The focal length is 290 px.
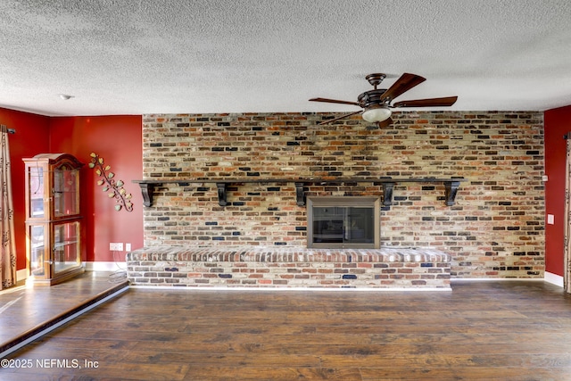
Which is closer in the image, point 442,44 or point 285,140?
point 442,44

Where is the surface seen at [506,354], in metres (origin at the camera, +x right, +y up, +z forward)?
(1.67, -1.24, 2.20)

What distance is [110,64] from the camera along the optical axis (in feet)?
8.04

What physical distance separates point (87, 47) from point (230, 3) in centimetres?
125

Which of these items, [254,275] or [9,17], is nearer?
[9,17]

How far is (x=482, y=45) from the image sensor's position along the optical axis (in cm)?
212

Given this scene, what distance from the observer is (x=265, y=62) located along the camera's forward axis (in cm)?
241

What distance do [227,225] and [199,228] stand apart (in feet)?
1.30

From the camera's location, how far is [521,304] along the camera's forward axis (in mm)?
3113

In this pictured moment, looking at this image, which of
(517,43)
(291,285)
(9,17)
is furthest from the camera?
(291,285)

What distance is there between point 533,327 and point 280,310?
231 cm

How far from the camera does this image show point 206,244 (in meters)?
4.10

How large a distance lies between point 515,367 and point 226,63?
3.16 m

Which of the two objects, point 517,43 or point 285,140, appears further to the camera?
point 285,140

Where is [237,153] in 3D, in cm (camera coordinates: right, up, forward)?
(-67, 52, 411)

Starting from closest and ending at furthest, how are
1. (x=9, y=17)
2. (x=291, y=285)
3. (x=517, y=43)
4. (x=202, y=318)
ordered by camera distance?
(x=9, y=17) < (x=517, y=43) < (x=202, y=318) < (x=291, y=285)

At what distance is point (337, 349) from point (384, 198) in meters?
2.24

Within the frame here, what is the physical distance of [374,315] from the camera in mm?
2869

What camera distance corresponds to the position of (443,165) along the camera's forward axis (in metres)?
4.00

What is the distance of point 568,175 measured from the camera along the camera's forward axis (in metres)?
3.46

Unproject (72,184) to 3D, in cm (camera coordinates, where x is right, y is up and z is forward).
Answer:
(-298, 9, 408)

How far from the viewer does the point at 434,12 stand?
1.75m

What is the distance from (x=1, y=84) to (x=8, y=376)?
264 centimetres
